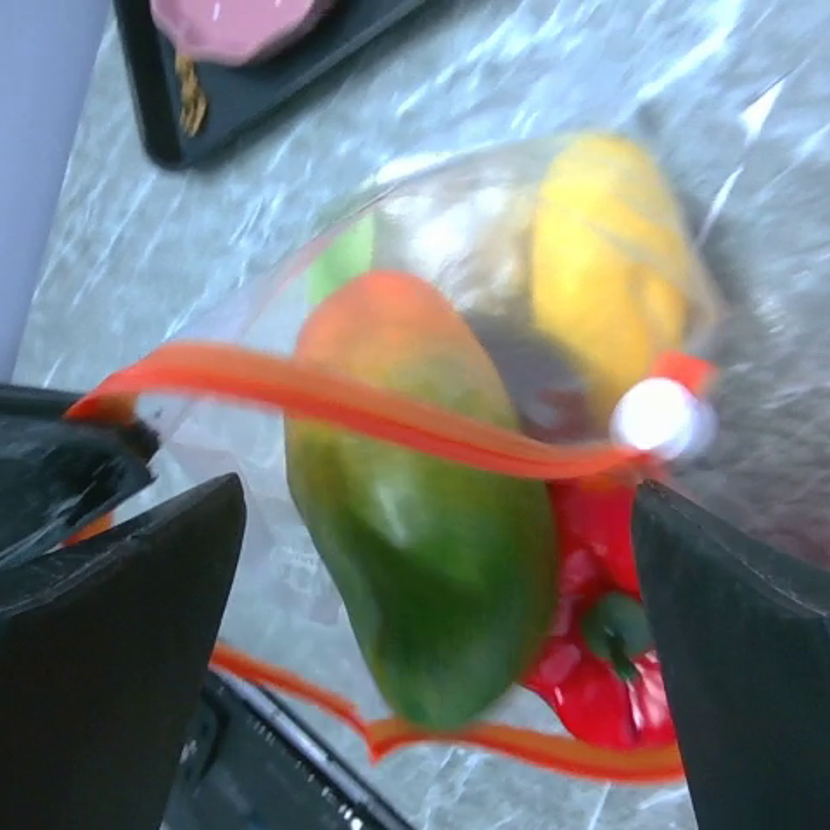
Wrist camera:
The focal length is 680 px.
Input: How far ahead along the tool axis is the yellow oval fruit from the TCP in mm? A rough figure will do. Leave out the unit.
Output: 137
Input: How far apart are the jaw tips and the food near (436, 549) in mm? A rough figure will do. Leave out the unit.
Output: 12
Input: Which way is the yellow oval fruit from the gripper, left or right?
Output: right
